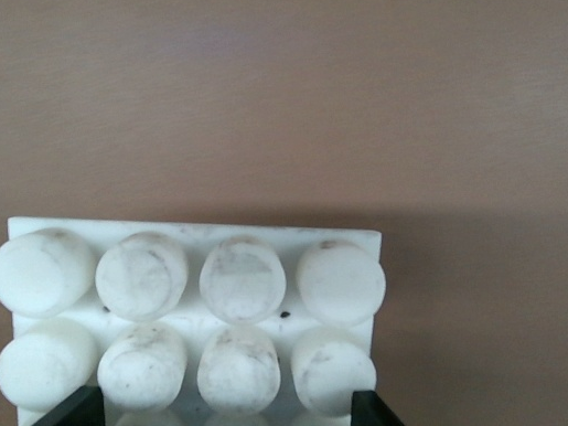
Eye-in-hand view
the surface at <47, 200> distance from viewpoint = 14.8cm
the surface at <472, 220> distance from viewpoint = 16.4cm
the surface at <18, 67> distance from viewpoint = 14.3cm
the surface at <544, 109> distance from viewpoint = 16.2cm
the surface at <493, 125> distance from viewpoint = 16.1cm
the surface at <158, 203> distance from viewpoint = 15.1cm
